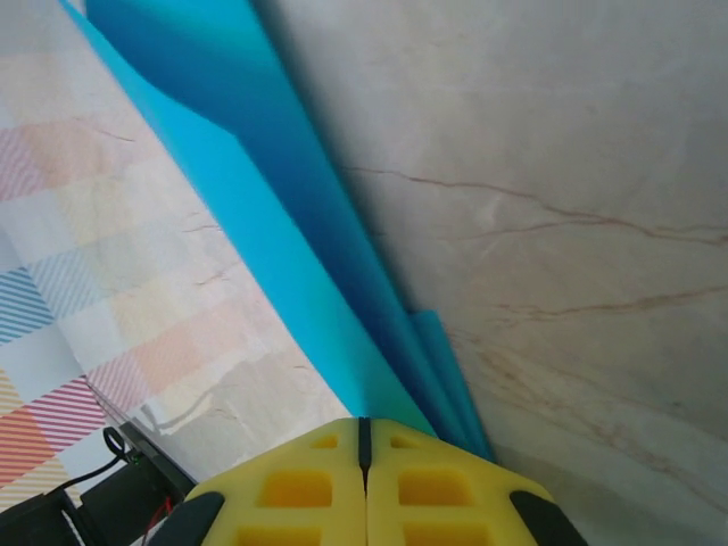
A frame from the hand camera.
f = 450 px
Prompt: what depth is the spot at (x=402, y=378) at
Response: Approx. 8.1 cm

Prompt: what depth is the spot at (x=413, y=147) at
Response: Approx. 6.6 cm

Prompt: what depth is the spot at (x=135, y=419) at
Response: Approx. 42.6 cm

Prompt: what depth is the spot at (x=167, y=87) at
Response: Approx. 8.8 cm

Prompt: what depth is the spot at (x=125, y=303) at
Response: Approx. 24.5 cm

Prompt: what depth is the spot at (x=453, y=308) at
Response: Approx. 7.4 cm

